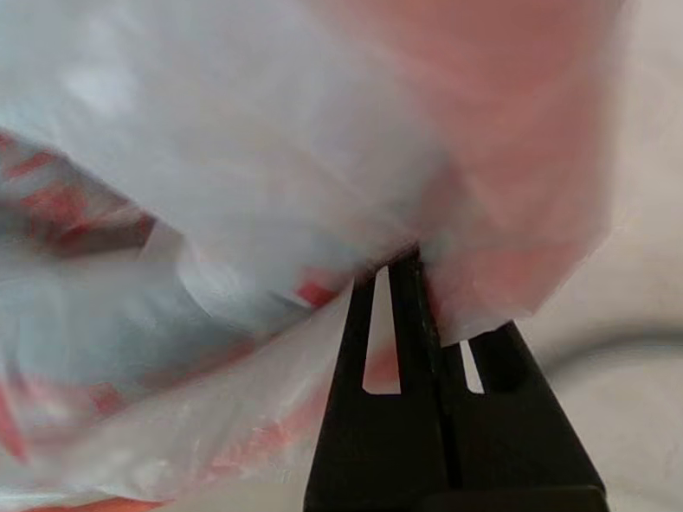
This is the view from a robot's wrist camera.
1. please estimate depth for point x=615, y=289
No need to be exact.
35 cm
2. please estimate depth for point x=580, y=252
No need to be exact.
35 cm
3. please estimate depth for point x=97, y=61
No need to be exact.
12 cm
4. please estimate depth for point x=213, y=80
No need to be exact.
11 cm
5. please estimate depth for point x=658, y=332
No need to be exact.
34 cm
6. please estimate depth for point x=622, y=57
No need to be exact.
33 cm
